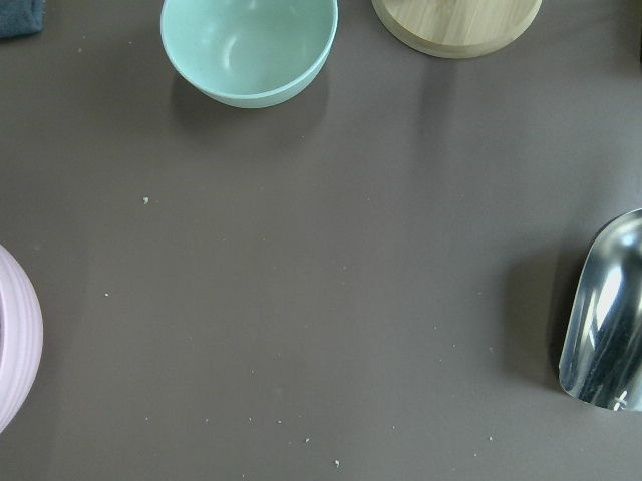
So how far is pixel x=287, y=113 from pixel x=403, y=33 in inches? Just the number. 4.7
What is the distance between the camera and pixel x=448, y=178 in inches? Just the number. 14.7
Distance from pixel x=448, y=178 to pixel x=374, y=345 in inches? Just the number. 5.7
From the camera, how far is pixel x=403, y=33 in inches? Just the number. 15.5
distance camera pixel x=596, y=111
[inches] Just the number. 14.9
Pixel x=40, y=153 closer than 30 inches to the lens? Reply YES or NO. YES
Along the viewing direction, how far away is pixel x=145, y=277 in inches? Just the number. 14.7
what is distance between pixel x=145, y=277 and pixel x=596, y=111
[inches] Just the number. 15.3
